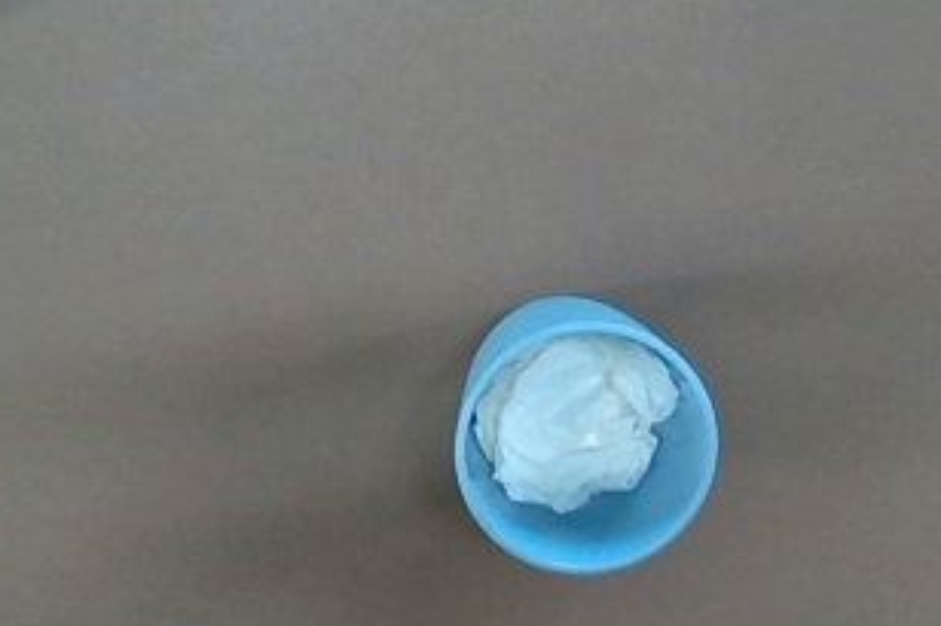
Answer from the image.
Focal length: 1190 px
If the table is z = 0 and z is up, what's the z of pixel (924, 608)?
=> 0.0 in
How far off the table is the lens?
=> 17.2 in
